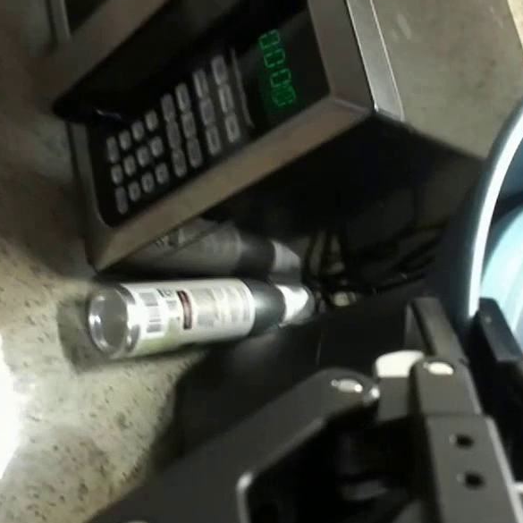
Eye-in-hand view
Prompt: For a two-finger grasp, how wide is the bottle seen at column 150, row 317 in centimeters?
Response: Roughly 4.9 centimeters.

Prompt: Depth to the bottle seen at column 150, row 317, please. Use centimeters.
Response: Roughly 46.4 centimeters.

